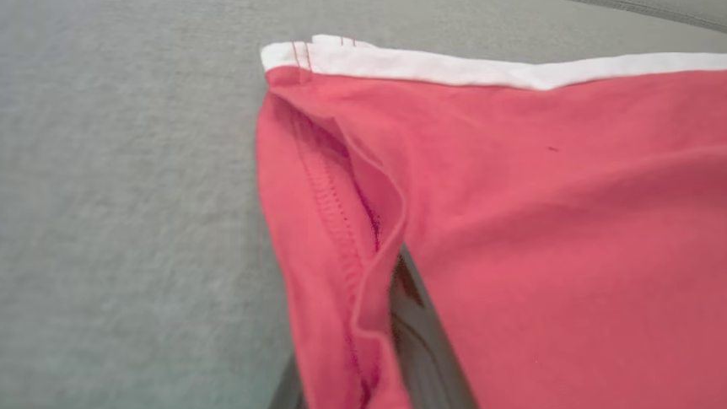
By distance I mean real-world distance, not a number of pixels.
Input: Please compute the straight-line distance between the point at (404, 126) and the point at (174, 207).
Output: 3.1 inches
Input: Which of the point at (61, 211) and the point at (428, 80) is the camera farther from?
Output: the point at (428, 80)
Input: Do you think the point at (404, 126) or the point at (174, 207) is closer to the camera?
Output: the point at (174, 207)
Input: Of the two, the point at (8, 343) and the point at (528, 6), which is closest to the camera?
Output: the point at (8, 343)
